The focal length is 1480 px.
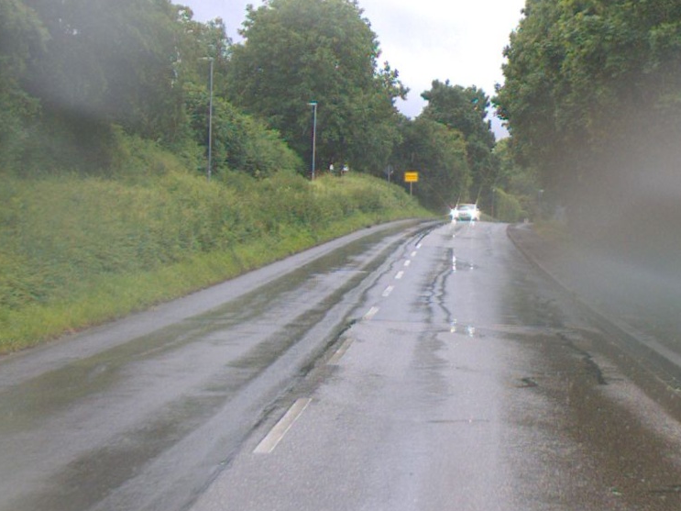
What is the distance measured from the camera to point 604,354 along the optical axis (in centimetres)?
1734

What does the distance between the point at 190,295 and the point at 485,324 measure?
6.76 metres

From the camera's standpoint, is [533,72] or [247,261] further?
[533,72]

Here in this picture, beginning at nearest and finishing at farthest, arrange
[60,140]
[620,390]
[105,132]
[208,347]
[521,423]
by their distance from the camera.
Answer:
[521,423], [620,390], [208,347], [60,140], [105,132]

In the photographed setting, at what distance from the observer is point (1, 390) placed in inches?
521

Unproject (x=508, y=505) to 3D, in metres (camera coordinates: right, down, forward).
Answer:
(0.92, 1.31, 8.10)

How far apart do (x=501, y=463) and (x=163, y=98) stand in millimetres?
42881

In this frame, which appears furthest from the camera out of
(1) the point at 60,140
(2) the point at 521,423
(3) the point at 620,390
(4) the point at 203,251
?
(1) the point at 60,140

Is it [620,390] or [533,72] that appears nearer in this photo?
[620,390]

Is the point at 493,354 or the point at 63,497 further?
the point at 493,354

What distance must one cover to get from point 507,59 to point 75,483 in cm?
5009

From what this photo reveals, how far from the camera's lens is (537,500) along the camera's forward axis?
8.31 meters

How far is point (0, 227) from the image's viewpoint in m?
24.0

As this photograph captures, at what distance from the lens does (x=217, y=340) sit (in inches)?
721

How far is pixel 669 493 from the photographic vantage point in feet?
27.5

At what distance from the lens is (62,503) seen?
27.1 feet

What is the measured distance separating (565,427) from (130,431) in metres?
3.19

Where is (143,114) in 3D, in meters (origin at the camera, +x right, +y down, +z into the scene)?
(-7.46, -5.14, 57.44)

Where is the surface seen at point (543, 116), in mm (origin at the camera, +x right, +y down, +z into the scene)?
(7375, -4832, 53249)

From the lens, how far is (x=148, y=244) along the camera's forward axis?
94.7ft

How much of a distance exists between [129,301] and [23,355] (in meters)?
5.81

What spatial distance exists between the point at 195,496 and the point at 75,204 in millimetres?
22556

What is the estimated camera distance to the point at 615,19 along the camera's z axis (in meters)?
25.3
